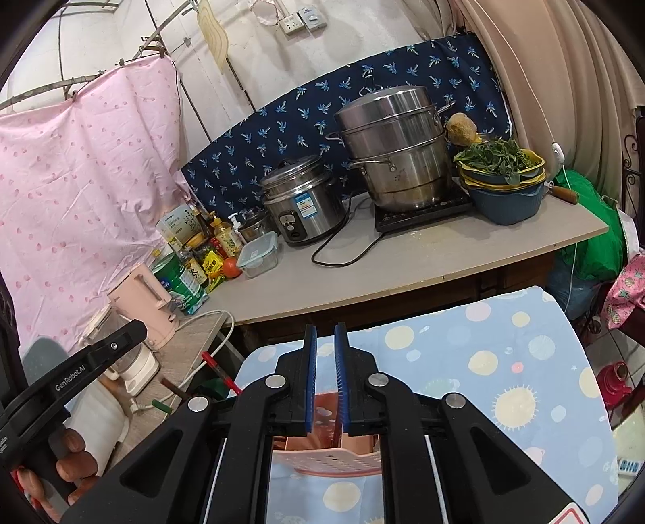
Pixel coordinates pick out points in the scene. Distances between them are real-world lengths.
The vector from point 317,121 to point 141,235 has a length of eight hundred fifty-three millimetres.
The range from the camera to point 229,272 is eight hundred eighty millimetres.
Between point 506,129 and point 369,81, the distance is five hundred twenty-seven millimetres.
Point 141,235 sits eight hundred thirty-five millimetres from the camera.
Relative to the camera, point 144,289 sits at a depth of six hundred nineteen millimetres.
